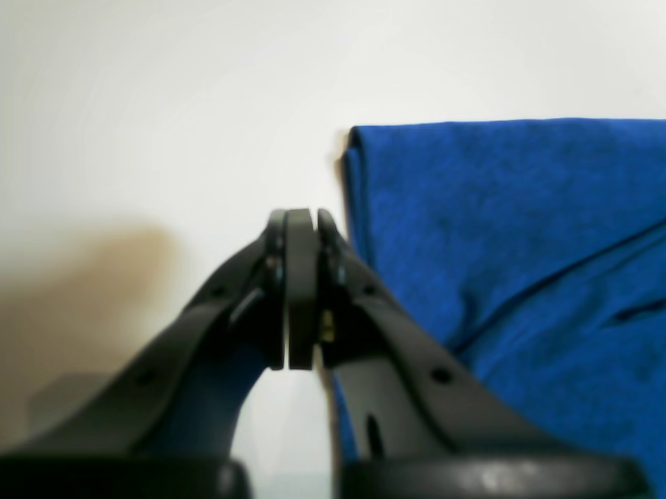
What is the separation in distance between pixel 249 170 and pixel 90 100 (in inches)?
3.42

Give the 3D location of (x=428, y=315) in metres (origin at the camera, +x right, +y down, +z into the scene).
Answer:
(0.043, 0.031, 0.180)

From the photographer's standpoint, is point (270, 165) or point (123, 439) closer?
point (123, 439)

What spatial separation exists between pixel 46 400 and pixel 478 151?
0.238 m

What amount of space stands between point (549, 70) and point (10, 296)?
28.9 cm

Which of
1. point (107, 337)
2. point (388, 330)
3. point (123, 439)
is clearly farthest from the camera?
point (107, 337)

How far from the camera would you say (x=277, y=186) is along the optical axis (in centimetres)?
18.1

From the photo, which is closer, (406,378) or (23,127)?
(406,378)

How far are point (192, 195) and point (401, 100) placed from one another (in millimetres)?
113

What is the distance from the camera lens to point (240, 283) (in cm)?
8.7

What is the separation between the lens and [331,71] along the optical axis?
190 millimetres

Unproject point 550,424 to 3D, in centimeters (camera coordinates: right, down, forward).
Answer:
(10.2, 8.3, 18.8)

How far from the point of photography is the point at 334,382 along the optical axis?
17.4 centimetres

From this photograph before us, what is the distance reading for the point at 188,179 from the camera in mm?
177

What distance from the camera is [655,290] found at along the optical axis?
0.656 feet

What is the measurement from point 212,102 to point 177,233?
0.067m

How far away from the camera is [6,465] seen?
0.041m

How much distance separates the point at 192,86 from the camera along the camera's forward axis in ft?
0.595

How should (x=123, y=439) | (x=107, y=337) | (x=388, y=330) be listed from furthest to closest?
(x=107, y=337)
(x=388, y=330)
(x=123, y=439)

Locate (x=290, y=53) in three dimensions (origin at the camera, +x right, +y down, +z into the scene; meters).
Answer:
(-0.022, -0.099, 0.188)

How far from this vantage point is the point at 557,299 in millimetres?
188

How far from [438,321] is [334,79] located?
0.421 ft

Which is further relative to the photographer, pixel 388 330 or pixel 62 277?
pixel 62 277
